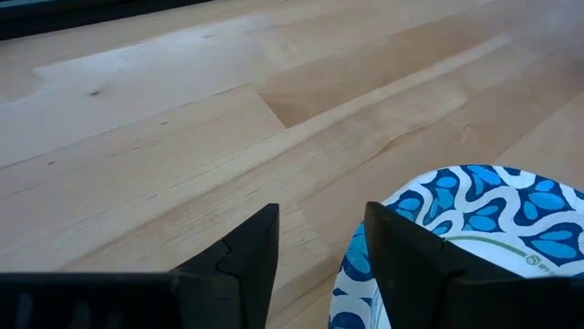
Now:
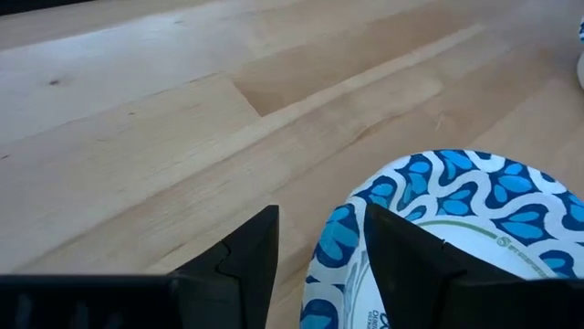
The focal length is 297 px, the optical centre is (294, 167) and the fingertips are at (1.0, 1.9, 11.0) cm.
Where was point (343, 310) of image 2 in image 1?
[369, 323]
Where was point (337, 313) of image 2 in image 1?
[364, 327]
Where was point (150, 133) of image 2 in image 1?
[181, 143]
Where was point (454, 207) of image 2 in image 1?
[481, 223]
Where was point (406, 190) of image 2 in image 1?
[433, 205]
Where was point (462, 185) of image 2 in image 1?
[489, 201]
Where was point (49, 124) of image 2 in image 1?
[89, 133]
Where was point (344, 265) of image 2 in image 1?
[371, 279]
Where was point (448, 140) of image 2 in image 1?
[474, 154]
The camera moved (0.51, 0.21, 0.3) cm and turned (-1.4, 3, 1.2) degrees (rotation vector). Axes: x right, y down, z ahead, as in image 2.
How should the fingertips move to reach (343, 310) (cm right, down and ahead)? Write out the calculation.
Match in image 1: (369, 323)
Lens distortion: small
Without the rotation = (369, 323) rotated by (1.4, -3, -1.2) degrees = (355, 311)
Shift in x = 355 − 343 = 12 px
Pixels from centre = 355 − 294 = 61 px
Depth = (focal length × move right − pixels from centre × move ahead) ÷ shift = (297 × 0.51 − 61 × 0.3) ÷ 12 = (151.47 − 18.3) ÷ 12 = 133.17 ÷ 12 = 11.1 cm
Right of the camera = (x − centre x) × depth ÷ focal length = (343 − 294) × 11.1 ÷ 297 = 1.8 cm
Down from the camera = (y − centre y) × depth ÷ focal length = (310 − 167) × 11.1 ÷ 297 = 5.3 cm
Offset = (right, down, depth) − fingertips = (1.8, 5.3, 11.1) − (1.0, 1.9, 11.0) = (0.8, 3.4, 0.1) cm
Would the fingertips close on that exact spot? no
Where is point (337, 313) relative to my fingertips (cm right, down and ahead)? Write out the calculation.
Match in image 1: (364, 327)
Lens distortion: small
Without the rotation = (364, 327) rotated by (1.4, -3, -1.2) degrees = (350, 315)
Shift in x = 350 − 337 = 13 px
Pixels from centre = 350 − 294 = 56 px
Depth = (focal length × move right − pixels from centre × move ahead) ÷ shift = (297 × 0.51 − 56 × 0.3) ÷ 13 = (151.47 − 16.8) ÷ 13 = 134.67 ÷ 13 = 10.4 cm
Right of the camera = (x − centre x) × depth ÷ focal length = (337 − 294) × 10.4 ÷ 297 = 1.5 cm
Down from the camera = (y − centre y) × depth ÷ focal length = (313 − 167) × 10.4 ÷ 297 = 5.1 cm
Offset = (right, down, depth) − fingertips = (1.5, 5.1, 10.4) − (1.0, 1.9, 11.0) = (0.5, 3.2, -0.6) cm
Would the fingertips close on that exact spot? no
